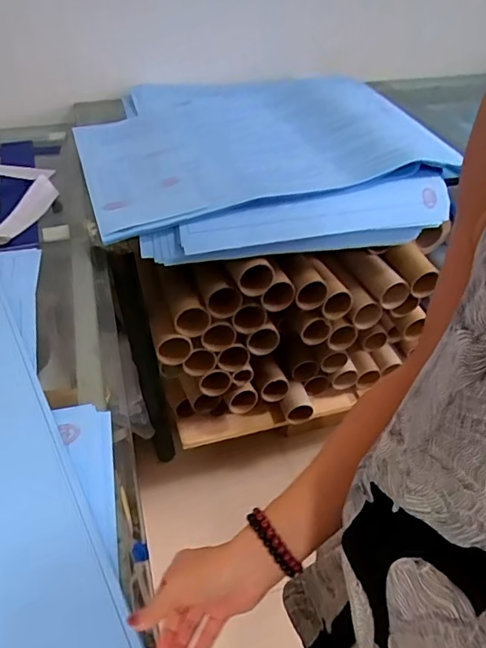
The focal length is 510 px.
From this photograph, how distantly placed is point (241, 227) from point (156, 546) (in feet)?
3.766

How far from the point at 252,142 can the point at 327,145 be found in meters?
0.188

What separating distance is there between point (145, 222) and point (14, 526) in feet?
2.007

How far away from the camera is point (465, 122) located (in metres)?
1.633

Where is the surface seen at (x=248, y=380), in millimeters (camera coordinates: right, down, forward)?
(16, 149, 1344)

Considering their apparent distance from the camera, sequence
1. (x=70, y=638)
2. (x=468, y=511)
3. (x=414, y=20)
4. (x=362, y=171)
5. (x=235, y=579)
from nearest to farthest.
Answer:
(x=468, y=511)
(x=235, y=579)
(x=70, y=638)
(x=362, y=171)
(x=414, y=20)

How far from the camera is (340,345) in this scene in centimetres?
137.8

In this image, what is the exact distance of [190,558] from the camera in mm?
475

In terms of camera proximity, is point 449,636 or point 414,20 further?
point 414,20

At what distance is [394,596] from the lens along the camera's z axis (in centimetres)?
31.1

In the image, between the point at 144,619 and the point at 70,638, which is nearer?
the point at 144,619

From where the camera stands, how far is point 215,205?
1032mm

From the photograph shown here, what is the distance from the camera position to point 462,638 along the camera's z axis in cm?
25.8

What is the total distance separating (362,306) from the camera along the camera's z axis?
130.0 cm

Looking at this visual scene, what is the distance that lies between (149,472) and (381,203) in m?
1.144

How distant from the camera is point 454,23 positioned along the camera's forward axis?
135.3 centimetres

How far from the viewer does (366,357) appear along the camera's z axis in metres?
1.567

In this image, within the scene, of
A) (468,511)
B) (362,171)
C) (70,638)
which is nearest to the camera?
(468,511)

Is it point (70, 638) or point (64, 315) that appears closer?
point (70, 638)

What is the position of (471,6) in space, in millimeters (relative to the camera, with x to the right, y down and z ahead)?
(595, -826, 1325)

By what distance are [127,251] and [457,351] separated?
2.979 ft

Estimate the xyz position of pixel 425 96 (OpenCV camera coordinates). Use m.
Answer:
(0.569, -0.708, 1.583)

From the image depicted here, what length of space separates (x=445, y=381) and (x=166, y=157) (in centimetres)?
110.1
